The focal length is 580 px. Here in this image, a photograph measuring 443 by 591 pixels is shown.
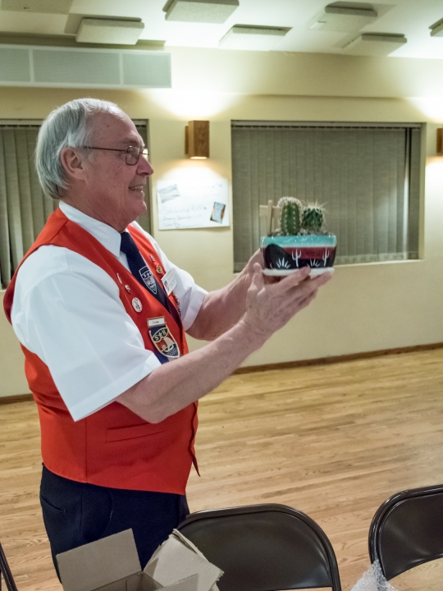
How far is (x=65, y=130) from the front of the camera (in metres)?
1.24

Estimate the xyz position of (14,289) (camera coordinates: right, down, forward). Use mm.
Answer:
(-420, -12, 1184)

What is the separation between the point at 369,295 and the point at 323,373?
955 millimetres

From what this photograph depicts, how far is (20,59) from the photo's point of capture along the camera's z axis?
4.14m

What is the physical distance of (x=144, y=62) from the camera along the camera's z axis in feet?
14.6

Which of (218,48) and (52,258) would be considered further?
(218,48)

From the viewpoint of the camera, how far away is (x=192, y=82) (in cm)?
473

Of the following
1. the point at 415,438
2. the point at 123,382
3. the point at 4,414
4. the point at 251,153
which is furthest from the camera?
the point at 251,153

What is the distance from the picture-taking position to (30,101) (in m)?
4.37

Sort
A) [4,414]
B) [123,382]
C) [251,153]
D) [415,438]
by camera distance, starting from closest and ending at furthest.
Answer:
[123,382]
[415,438]
[4,414]
[251,153]

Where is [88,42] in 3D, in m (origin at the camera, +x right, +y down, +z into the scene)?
(-0.97, -1.85, 4.26)

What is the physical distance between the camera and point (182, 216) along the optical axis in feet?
15.8

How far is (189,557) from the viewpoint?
2.58 ft

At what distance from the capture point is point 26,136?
4473mm

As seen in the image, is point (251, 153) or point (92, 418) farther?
point (251, 153)

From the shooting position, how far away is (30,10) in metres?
3.50

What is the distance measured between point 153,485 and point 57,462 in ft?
0.69

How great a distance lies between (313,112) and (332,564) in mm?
4546

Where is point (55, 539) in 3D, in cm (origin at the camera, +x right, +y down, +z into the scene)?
(-36, 53, 127)

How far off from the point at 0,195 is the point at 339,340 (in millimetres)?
3165

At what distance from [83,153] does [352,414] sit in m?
3.23

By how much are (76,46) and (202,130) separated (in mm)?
1123
